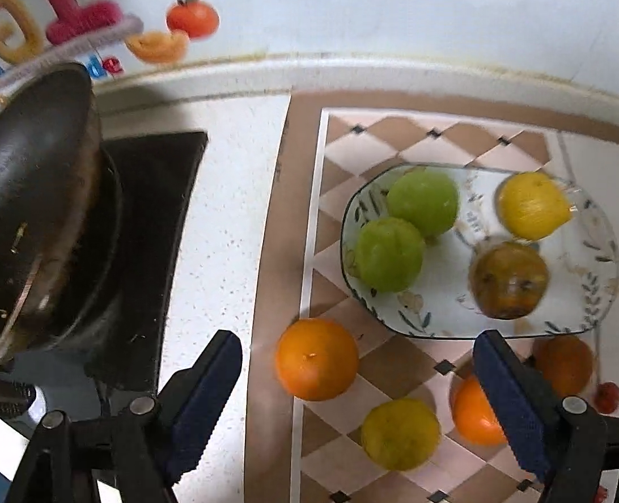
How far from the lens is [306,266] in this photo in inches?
12.22

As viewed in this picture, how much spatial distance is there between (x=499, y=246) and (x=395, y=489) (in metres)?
0.219

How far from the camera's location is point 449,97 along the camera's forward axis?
354 millimetres

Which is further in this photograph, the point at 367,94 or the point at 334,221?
the point at 367,94

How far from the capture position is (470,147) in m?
0.332

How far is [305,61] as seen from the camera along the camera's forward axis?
1.130ft

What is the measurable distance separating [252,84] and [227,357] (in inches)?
14.13

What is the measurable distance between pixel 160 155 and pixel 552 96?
1.572 ft

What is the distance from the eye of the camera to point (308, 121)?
1.197ft

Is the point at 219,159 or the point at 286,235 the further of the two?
the point at 219,159

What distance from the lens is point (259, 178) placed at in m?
0.348

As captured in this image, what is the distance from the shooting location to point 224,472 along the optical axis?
0.847 feet

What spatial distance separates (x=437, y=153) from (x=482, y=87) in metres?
0.108

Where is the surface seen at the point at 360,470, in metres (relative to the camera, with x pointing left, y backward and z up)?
(-0.037, -0.246, -0.183)

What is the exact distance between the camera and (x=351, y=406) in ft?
0.873

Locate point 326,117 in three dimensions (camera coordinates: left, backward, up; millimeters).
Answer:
(-17, -363, 147)

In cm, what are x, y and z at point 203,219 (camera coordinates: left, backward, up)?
(10.8, -34.1, 3.2)

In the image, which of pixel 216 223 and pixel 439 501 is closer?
pixel 439 501

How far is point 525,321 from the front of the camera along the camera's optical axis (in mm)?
253

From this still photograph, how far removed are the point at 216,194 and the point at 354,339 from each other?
20.2cm

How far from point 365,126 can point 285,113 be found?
92 mm
